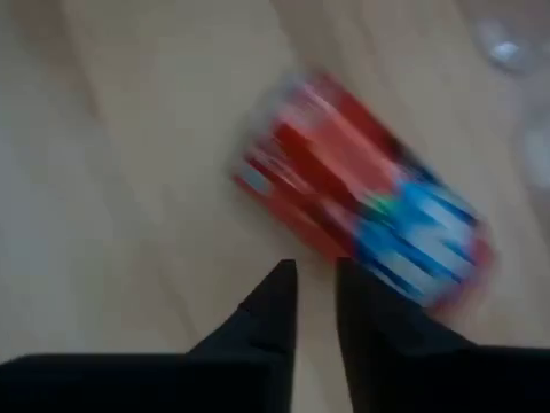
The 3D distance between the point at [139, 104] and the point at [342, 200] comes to 4.5 inches.
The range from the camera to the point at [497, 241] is 9.0 inches.
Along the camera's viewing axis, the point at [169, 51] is 7.7 inches out.
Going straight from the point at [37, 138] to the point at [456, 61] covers 9.6 inches.
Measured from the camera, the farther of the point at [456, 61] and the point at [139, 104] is the point at [456, 61].
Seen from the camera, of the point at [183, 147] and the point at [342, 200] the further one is the point at [183, 147].
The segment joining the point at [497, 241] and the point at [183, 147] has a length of 7.7 inches.
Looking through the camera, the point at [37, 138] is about 7.0 inches away.
